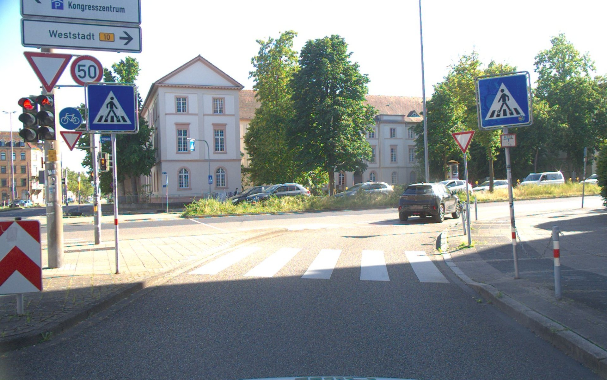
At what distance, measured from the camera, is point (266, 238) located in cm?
1483

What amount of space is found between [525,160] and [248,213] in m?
56.7

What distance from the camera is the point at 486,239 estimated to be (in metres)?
13.2

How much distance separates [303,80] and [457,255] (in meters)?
41.3

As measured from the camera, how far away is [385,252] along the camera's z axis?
12.1 meters

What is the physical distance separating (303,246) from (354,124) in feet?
137

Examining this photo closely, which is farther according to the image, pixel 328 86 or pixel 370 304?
pixel 328 86

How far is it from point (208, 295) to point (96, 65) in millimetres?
5130

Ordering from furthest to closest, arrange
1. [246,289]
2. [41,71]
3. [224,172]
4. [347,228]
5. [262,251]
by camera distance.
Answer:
[224,172] → [347,228] → [262,251] → [41,71] → [246,289]

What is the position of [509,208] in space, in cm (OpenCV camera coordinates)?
(1111, 115, 2828)

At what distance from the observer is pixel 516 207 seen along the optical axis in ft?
95.4

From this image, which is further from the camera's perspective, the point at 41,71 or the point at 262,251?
the point at 262,251

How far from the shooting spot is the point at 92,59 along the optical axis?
9789 millimetres

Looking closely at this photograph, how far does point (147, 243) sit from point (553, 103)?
215 ft

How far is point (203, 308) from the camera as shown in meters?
6.45

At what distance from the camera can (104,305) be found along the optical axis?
625cm

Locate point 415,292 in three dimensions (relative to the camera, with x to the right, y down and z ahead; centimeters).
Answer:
(161, 150, 765)

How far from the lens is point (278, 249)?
12.4 meters

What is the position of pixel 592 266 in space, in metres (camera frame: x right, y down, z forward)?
(4.91, 1.31, 8.83)

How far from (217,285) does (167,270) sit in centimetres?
175

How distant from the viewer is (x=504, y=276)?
856 centimetres

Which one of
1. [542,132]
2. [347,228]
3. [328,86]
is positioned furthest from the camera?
[542,132]

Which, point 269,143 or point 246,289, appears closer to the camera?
point 246,289
